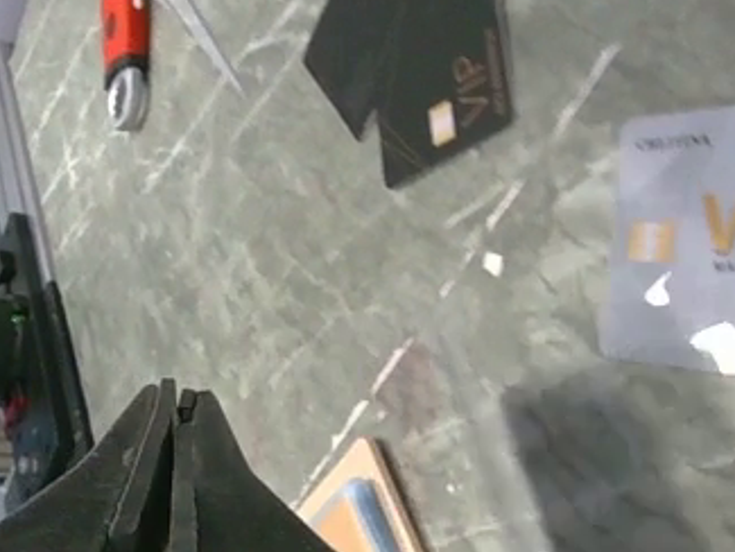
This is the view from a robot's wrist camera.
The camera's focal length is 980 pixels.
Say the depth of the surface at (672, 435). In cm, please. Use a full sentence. Seen from the camera, the surface at (672, 435) lies at a depth of 21.6 cm.
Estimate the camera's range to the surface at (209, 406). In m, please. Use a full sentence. The surface at (209, 406) lies at roughly 0.134 m from the camera.
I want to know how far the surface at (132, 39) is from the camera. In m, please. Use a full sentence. The camera is separated from the surface at (132, 39) by 0.478 m.
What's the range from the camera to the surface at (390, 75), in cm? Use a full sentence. The surface at (390, 75) sits 30.7 cm from the camera.
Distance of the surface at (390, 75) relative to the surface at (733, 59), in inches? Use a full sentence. The distance separating the surface at (733, 59) and the surface at (390, 75) is roughly 4.6 in.
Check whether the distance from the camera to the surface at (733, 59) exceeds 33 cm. no
